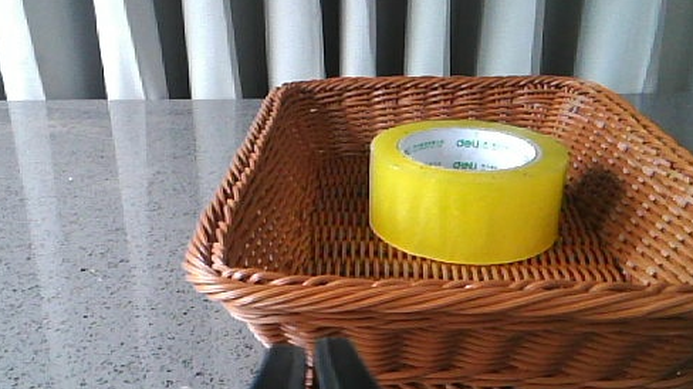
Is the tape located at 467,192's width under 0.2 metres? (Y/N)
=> Y.
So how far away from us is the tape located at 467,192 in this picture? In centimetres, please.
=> Approximately 37 centimetres.
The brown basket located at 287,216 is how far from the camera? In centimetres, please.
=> Approximately 40 centimetres.
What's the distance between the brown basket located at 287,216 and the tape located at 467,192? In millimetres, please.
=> Approximately 104 millimetres.
